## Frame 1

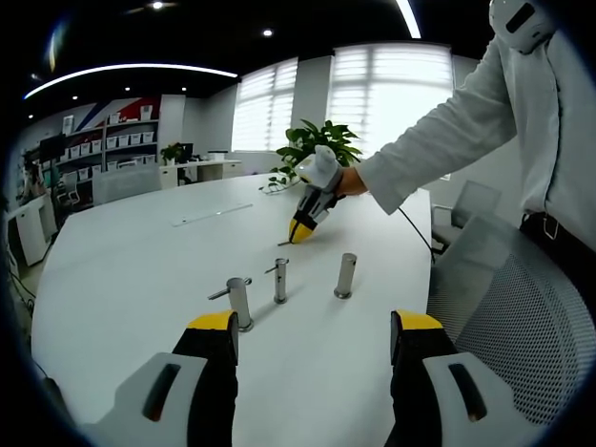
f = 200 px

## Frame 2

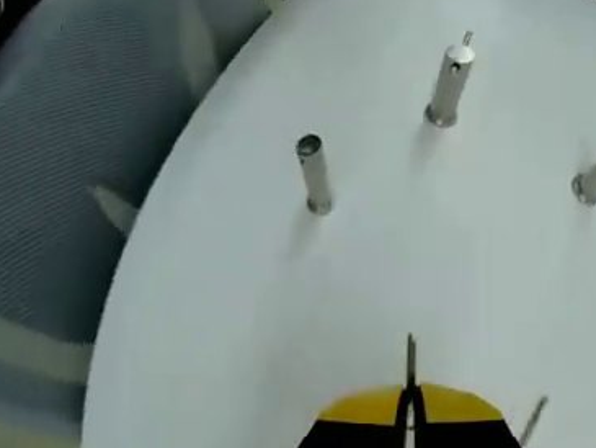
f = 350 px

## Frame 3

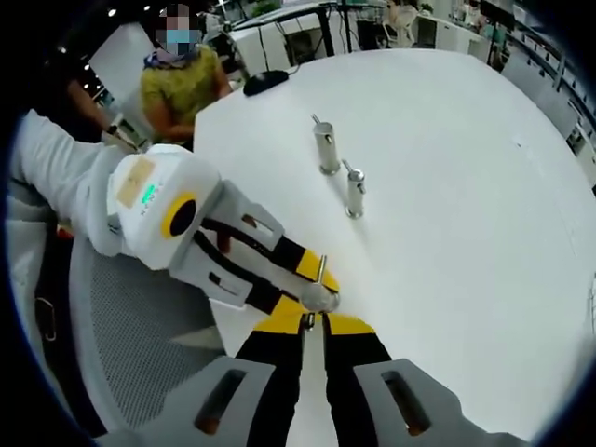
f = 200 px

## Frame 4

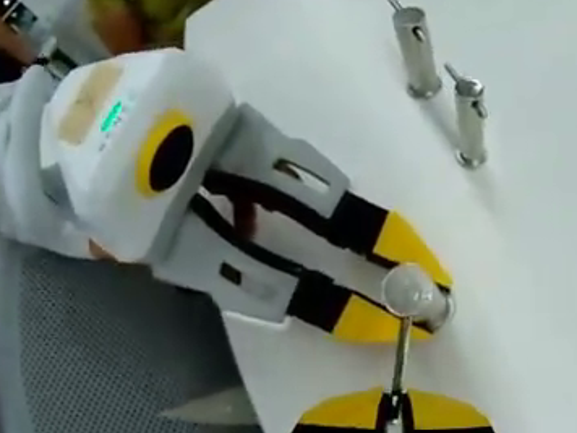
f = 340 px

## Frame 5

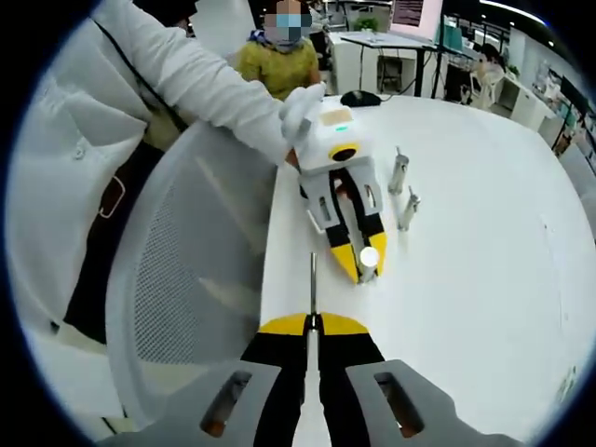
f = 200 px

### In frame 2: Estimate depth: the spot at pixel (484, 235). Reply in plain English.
Measured from the camera, the spot at pixel (484, 235) is 197 mm away.

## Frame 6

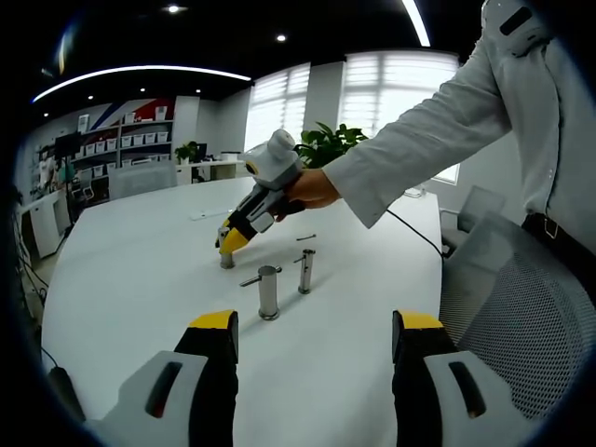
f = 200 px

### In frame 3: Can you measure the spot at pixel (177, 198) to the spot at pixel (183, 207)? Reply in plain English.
The spot at pixel (177, 198) and the spot at pixel (183, 207) are 7 mm apart.

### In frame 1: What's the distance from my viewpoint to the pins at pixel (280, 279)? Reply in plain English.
In camera coordinates, the pins at pixel (280, 279) has a depth of 240 mm.

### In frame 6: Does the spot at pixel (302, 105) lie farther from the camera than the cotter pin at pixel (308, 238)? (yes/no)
yes

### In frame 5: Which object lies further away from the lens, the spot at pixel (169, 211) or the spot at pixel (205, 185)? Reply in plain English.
When the spot at pixel (169, 211) and the spot at pixel (205, 185) are compared by camera distance, the farther is the spot at pixel (205, 185).

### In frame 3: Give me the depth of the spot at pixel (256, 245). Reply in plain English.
The spot at pixel (256, 245) is at a depth of 148 mm.

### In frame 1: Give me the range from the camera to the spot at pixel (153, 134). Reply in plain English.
The distance from the camera to the spot at pixel (153, 134) is 3564 mm.

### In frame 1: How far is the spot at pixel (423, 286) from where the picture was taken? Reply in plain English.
From where the picture was taken, the spot at pixel (423, 286) is about 282 mm away.

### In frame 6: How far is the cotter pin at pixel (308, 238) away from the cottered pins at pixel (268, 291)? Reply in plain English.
Straight-line distance, the cotter pin at pixel (308, 238) to the cottered pins at pixel (268, 291): 246 mm.

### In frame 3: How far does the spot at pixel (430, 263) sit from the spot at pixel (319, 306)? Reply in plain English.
A straight line from the spot at pixel (319, 306) to the spot at pixel (430, 263) would be 126 mm long.

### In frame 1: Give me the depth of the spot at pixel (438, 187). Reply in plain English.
The spot at pixel (438, 187) sits 1874 mm from the camera.

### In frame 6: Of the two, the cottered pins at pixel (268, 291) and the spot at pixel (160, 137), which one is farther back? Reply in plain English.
Between the cottered pins at pixel (268, 291) and the spot at pixel (160, 137), the more distant from the lens is the spot at pixel (160, 137).

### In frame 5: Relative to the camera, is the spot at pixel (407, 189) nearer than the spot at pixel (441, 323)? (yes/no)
no

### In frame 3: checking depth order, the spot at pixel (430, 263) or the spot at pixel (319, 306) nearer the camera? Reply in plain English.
Between the spot at pixel (430, 263) and the spot at pixel (319, 306), the one that comes first in depth is the spot at pixel (319, 306).

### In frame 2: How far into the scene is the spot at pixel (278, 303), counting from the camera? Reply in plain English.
Seen from the camera, the spot at pixel (278, 303) lies at a depth of 203 mm.

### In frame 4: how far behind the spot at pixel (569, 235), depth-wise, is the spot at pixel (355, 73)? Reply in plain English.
Relative to the spot at pixel (569, 235), the spot at pixel (355, 73) is further back by 110 mm.

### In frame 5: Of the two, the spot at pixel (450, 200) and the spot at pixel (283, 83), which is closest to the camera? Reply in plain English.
In the depth comparison of the spot at pixel (450, 200) and the spot at pixel (283, 83), the closer one is the spot at pixel (450, 200).

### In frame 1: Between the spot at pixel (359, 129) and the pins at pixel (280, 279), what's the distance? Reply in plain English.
The straight-line distance between the spot at pixel (359, 129) and the pins at pixel (280, 279) is 2572 mm.

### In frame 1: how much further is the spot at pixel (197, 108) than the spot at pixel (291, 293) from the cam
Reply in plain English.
The difference in camera distance, the spot at pixel (197, 108) minus the spot at pixel (291, 293), is 4174 mm.

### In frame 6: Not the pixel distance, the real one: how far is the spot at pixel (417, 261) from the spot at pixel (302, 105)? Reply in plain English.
Straight-line distance, the spot at pixel (417, 261) to the spot at pixel (302, 105): 3334 mm.

